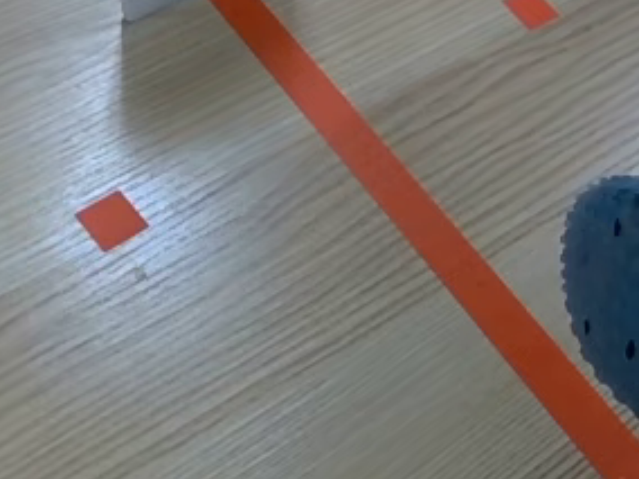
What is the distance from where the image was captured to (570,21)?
413mm

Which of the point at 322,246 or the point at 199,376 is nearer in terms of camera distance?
the point at 199,376

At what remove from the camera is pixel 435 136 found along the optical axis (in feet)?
1.219

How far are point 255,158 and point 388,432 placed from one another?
0.115 meters

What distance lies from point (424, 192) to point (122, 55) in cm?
13.6

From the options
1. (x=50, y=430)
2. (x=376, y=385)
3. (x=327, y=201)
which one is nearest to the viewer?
(x=50, y=430)

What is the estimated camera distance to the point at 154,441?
295mm

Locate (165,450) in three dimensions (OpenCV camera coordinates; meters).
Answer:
(-0.052, 0.070, 0.295)

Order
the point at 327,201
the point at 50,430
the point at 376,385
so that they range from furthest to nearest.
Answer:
the point at 327,201, the point at 376,385, the point at 50,430

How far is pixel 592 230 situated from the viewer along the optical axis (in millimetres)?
112

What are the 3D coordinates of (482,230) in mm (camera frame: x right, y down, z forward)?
(61, -4, 355)

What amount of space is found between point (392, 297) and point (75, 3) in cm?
18.3

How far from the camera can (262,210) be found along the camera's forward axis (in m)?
0.341

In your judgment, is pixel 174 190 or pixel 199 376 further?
pixel 174 190

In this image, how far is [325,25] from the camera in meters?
0.387

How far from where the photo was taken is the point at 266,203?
343 mm

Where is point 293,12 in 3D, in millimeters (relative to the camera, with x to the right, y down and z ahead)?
(-12, -100, 388)

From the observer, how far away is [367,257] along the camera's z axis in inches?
13.40

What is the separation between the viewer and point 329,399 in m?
0.313

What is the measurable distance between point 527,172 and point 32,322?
0.203m

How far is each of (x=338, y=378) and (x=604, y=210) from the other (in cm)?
21.5

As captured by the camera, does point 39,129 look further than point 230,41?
No

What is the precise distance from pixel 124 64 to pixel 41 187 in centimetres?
6.7
